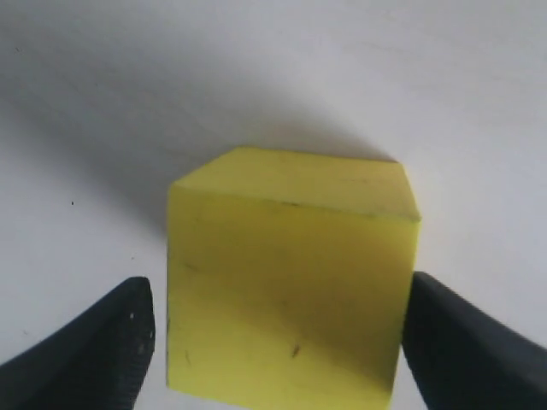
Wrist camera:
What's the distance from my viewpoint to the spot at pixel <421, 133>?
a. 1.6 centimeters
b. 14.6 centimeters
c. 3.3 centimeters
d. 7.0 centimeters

b

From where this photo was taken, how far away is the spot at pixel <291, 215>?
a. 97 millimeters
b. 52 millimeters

a

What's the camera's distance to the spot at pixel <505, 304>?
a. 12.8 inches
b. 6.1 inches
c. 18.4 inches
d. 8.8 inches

b

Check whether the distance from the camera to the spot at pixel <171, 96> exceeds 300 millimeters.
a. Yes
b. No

b

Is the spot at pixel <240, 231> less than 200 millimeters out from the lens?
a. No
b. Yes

b

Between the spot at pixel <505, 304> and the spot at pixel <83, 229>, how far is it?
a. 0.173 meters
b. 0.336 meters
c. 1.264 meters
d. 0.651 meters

a

